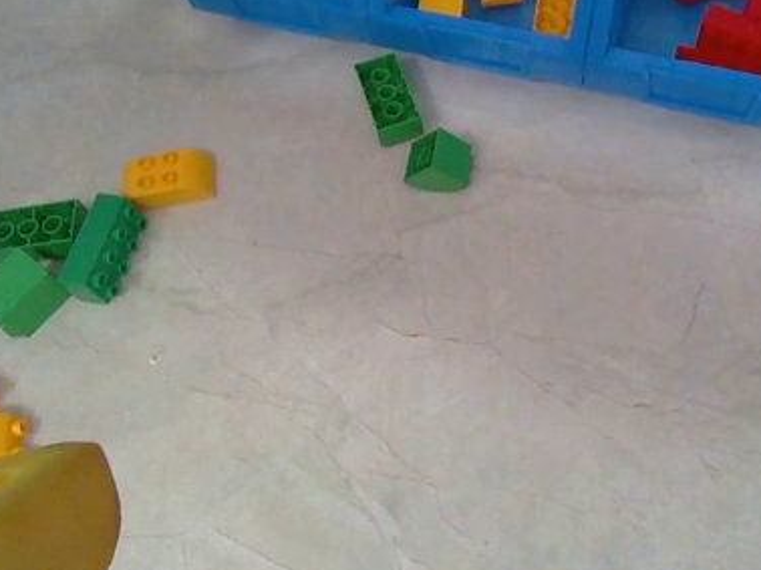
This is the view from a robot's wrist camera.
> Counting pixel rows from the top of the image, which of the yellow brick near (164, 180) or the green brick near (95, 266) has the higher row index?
the green brick
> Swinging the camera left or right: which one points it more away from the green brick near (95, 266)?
right
